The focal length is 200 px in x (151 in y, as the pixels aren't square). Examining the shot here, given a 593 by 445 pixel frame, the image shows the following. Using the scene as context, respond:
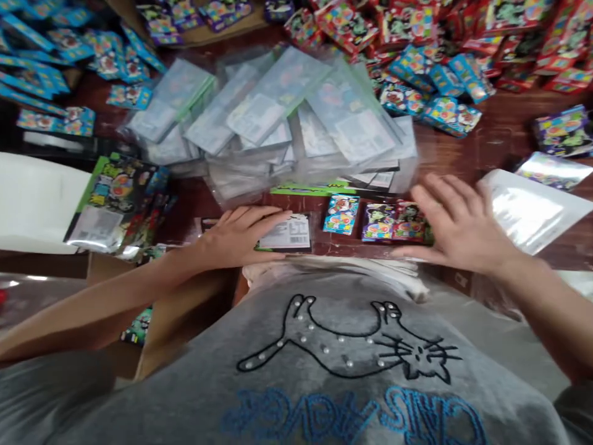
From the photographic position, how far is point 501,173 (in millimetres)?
261

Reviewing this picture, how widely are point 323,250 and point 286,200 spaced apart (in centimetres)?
12.9

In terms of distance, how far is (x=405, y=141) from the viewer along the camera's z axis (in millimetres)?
287

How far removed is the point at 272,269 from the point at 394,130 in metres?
0.356

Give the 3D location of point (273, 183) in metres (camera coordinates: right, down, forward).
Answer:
(-0.039, -0.088, 0.347)

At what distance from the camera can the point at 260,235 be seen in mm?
299

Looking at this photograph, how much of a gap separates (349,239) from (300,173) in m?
0.165

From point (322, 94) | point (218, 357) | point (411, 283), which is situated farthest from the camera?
point (411, 283)

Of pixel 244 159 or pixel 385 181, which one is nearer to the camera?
pixel 385 181

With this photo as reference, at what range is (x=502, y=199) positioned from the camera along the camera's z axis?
27.0 centimetres

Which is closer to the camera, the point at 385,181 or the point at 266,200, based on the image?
the point at 385,181

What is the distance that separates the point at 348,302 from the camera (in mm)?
211

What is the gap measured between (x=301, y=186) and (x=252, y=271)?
9.43 inches

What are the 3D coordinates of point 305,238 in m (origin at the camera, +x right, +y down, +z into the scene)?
(0.015, 0.034, 0.317)

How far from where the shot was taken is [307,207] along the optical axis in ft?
1.120

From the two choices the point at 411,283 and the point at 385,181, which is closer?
the point at 385,181

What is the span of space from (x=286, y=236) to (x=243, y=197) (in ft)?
0.409

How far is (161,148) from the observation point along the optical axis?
1.260ft

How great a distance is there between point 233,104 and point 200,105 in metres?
0.079

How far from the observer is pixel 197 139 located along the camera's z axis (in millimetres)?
356

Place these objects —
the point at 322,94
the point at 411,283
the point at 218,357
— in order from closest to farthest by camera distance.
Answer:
the point at 218,357
the point at 322,94
the point at 411,283

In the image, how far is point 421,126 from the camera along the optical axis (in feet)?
0.941

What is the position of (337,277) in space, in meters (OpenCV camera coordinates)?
(0.059, 0.106, 0.282)
